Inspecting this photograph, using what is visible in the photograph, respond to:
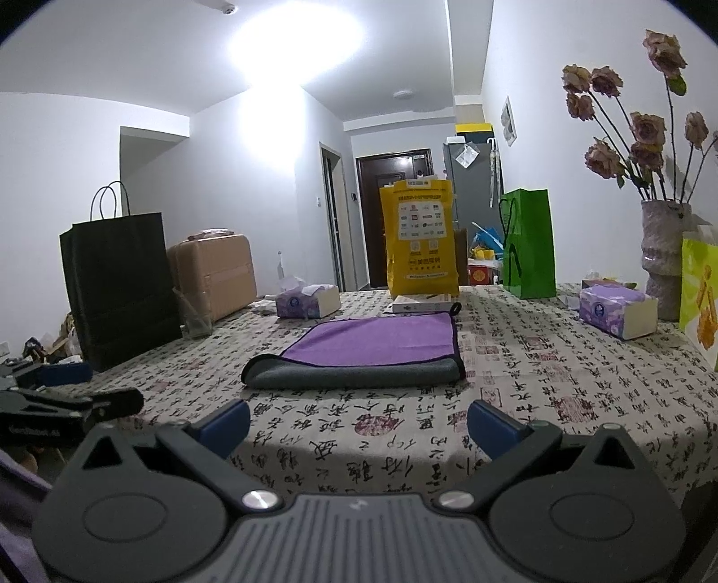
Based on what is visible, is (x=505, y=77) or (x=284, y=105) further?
(x=284, y=105)

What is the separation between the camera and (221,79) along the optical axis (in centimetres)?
248.2

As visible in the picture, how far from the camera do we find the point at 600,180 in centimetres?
87.9

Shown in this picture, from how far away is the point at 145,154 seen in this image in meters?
3.22

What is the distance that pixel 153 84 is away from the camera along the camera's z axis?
6.876 feet

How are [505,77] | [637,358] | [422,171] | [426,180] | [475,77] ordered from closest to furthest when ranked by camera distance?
[637,358] → [426,180] → [505,77] → [475,77] → [422,171]

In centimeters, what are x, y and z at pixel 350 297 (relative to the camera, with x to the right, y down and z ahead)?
(-3.2, -7.8, 100.4)

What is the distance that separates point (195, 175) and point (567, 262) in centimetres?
372.8

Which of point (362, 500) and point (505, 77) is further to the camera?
point (505, 77)

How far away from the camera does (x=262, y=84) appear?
110.02 inches

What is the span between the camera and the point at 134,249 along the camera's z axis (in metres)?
0.62

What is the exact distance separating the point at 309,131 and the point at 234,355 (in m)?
3.58

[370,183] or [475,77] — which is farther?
[370,183]

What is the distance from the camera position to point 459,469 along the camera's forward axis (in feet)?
0.84

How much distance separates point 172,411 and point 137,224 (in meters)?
0.50

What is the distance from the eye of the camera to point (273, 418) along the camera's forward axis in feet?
1.18

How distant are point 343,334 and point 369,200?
15.703 ft

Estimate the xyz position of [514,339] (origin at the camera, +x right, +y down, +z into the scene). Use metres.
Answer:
(0.250, 0.026, 0.504)

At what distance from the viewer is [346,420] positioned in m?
0.34

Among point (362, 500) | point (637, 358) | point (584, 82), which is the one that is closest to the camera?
point (362, 500)

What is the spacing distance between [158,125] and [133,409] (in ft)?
12.79

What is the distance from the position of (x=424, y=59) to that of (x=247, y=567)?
12.495ft

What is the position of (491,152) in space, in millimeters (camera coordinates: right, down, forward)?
(1309, -1717, 2847)
